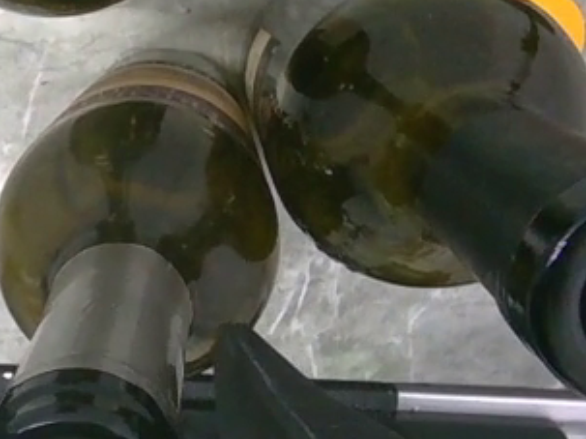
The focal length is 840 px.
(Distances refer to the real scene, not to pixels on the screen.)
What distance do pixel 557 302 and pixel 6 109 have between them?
321 mm

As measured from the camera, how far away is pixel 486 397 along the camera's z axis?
440mm

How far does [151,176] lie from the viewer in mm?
187

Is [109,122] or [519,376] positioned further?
[519,376]

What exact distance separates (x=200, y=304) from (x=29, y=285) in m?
0.040

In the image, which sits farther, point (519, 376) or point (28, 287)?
point (519, 376)

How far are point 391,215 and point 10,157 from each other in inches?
10.12

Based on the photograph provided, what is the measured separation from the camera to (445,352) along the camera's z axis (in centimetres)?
43.4

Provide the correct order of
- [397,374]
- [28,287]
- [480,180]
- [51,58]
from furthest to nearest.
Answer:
1. [397,374]
2. [51,58]
3. [28,287]
4. [480,180]

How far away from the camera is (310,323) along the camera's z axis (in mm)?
422

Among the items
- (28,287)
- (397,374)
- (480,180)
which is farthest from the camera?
(397,374)

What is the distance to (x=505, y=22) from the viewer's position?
0.633 ft

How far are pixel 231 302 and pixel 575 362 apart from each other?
10.1 centimetres

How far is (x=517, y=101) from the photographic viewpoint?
17.9 centimetres

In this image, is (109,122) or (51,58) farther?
(51,58)

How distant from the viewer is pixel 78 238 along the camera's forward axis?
0.587 feet

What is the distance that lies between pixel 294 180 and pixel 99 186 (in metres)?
0.046

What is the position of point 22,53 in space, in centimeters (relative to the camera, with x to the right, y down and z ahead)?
(-12.4, -7.7, 37.0)

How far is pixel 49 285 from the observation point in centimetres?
18.3

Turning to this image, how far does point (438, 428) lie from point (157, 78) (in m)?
0.255

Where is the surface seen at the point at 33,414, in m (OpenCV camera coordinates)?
(-0.035, 0.026, 0.108)

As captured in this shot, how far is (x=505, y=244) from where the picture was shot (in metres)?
0.116

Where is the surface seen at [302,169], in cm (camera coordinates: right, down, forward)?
(0.1, -1.2, 19.8)
